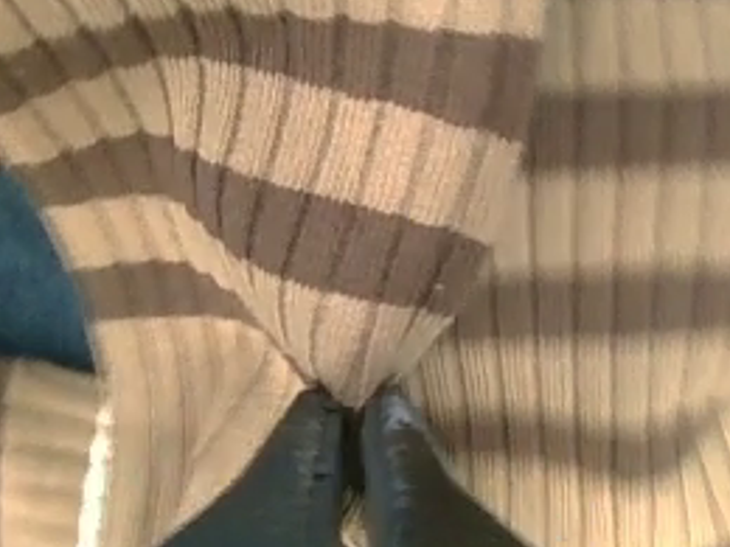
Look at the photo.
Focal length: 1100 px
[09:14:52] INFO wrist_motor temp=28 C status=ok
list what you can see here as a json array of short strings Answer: ["beige and brown striped knit fabric", "dark gripper fingers", "blue patch at the left edge"]
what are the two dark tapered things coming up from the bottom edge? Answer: gripper fingers
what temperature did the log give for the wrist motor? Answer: the wrist motor was logged at 28 c.
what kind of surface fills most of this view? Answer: striped ribbed knit fabric
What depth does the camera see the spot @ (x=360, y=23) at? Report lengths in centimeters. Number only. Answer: 12.6
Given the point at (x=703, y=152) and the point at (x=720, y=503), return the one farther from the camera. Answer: point at (x=720, y=503)
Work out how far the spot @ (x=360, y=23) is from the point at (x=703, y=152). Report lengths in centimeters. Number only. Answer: 5.5
